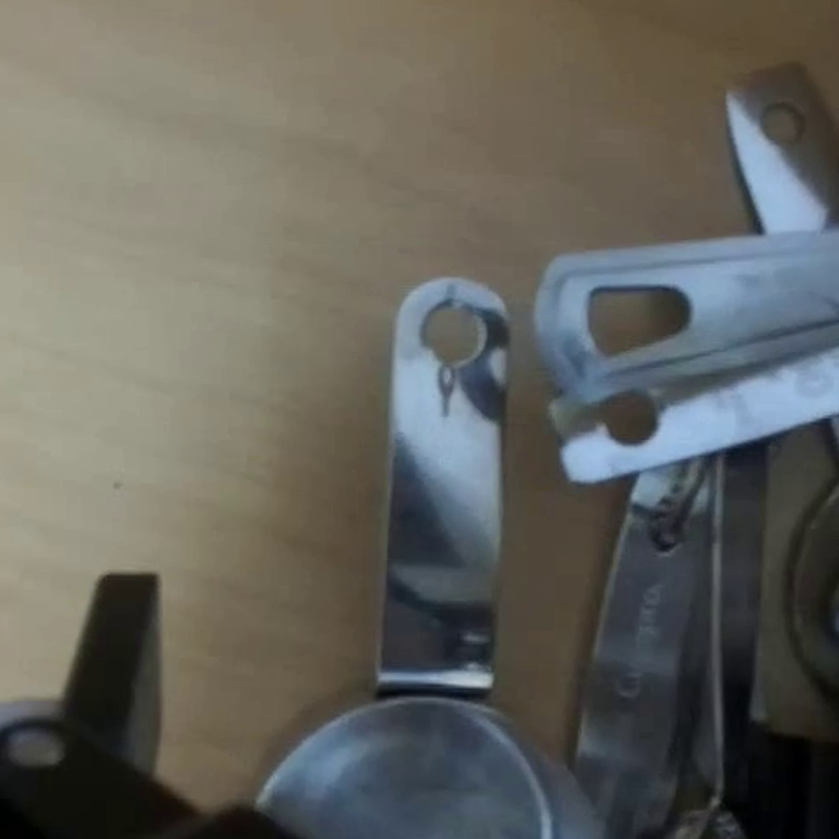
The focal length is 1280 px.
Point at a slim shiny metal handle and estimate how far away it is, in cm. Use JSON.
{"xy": [445, 400], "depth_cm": 19.6}
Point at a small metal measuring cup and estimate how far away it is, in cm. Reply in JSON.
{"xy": [414, 785], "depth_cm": 20.4}
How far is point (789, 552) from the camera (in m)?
0.222
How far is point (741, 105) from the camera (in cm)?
22.5
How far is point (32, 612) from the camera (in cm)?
22.1
